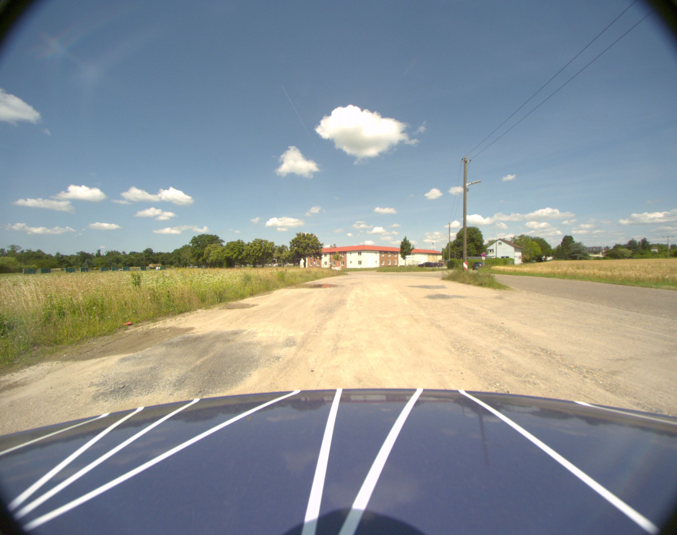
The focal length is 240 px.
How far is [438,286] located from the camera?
1430cm

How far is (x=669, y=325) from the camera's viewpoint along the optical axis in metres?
5.33

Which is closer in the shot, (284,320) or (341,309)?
(284,320)

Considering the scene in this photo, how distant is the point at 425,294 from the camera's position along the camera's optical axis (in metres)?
11.5

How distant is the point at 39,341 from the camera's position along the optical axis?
15.5 feet

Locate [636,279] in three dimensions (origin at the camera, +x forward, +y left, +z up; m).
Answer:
(12.37, -15.43, -0.48)

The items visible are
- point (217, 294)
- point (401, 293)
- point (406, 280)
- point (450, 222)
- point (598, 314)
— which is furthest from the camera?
point (450, 222)

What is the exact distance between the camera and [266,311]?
334 inches

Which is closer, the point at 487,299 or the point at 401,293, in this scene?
the point at 487,299

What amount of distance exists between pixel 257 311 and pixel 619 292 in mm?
14262

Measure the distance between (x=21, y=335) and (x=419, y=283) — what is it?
56.5ft

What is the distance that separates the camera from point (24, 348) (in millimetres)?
4456

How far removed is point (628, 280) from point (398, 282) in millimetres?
12411

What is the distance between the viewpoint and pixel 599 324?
562cm

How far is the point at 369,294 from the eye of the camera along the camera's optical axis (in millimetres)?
12321

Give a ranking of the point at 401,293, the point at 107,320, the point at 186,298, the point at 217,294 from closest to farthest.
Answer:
the point at 107,320 → the point at 186,298 → the point at 217,294 → the point at 401,293

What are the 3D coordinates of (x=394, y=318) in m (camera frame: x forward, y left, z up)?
(7.04, -1.60, -1.41)

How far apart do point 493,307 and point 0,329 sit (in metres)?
12.2

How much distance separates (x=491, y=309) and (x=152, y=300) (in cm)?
1087

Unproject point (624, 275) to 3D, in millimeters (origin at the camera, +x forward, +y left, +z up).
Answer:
(13119, -15730, -303)

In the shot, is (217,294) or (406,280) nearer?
(217,294)

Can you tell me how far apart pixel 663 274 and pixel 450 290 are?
10.8m

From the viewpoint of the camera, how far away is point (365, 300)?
410 inches
